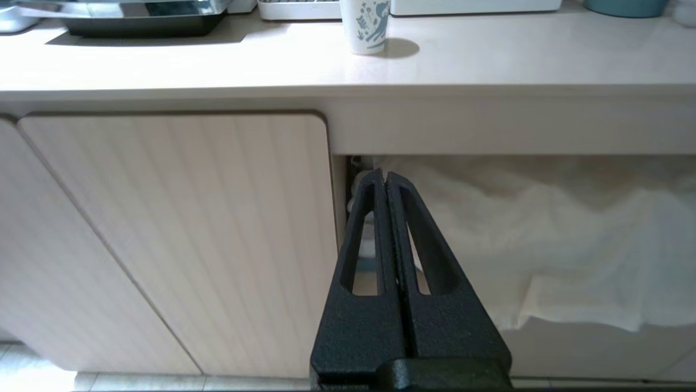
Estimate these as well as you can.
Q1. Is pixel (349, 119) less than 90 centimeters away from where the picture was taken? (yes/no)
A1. Yes

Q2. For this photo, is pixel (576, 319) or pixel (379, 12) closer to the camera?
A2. pixel (379, 12)

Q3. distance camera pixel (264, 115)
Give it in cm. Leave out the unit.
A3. 45.7

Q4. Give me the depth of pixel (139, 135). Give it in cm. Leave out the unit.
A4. 48.6

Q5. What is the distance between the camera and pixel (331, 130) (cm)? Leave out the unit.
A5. 47.9

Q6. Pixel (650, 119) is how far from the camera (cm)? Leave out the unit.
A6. 44.5

